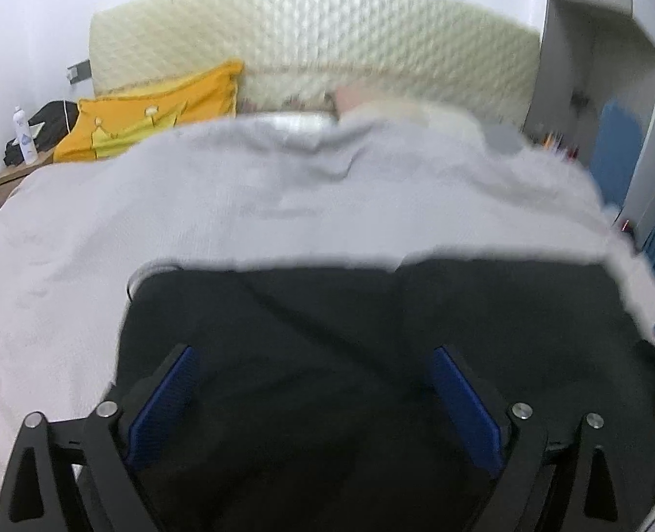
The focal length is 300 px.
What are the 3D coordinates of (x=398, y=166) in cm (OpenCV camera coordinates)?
(13.7, -19.0, 53.7)

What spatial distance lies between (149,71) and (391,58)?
0.82 metres

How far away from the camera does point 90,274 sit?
29.5 centimetres

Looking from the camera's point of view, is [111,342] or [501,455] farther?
[111,342]

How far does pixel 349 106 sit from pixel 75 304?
77.3cm

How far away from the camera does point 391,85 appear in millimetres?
861

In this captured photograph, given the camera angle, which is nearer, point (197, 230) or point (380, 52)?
point (197, 230)

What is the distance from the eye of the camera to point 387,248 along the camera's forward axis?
397 mm

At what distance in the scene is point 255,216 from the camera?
40.2cm

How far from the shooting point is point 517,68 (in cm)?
79.4

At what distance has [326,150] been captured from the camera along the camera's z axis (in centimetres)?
51.8

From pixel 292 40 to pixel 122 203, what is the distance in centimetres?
75.2

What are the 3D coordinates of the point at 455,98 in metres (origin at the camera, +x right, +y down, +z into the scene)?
(0.472, -0.603, 0.893)

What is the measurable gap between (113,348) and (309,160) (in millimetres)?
418

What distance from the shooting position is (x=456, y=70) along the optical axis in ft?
2.69

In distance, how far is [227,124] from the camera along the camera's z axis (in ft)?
1.56

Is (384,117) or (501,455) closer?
(501,455)
